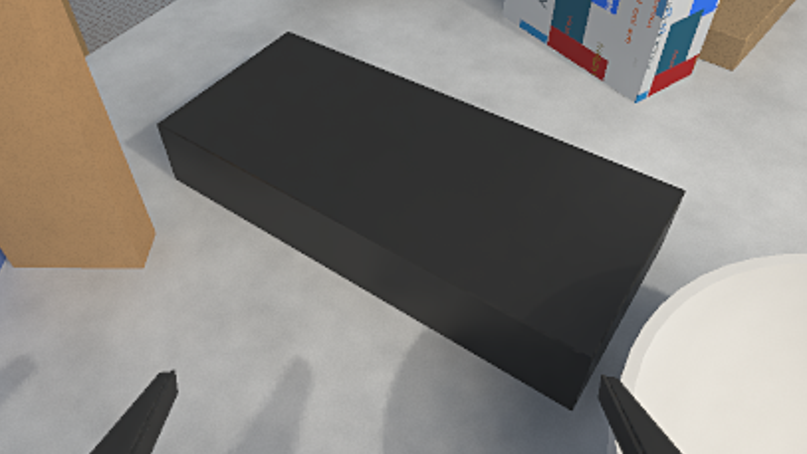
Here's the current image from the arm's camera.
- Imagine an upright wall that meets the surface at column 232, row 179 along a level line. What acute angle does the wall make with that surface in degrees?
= 0
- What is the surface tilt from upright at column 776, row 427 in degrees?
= 44
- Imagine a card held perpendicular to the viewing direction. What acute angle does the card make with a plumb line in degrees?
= 49
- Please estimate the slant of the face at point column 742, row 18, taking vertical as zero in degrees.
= 90
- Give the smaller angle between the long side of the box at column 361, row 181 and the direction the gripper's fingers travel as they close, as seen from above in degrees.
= 35
